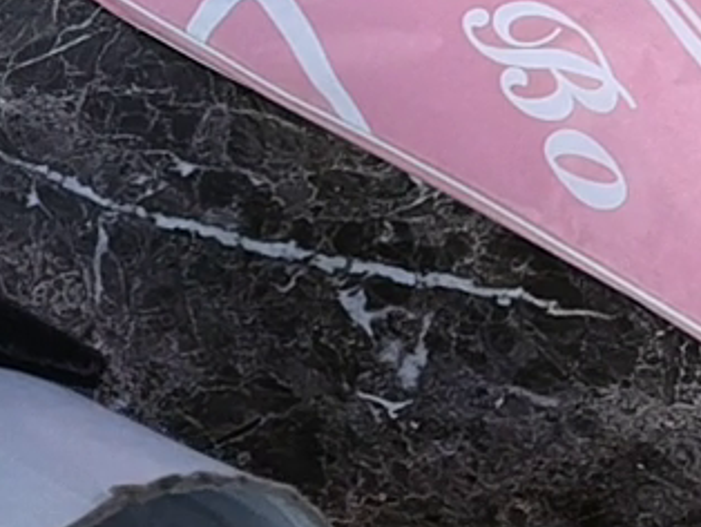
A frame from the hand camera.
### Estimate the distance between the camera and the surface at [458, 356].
0.252 meters.

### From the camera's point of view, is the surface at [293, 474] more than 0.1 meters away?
Yes.

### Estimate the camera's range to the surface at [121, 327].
0.277 meters.

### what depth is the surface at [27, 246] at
0.300 meters.

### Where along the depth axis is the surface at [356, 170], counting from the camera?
0.291 meters.

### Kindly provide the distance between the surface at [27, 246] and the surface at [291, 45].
0.139 meters.

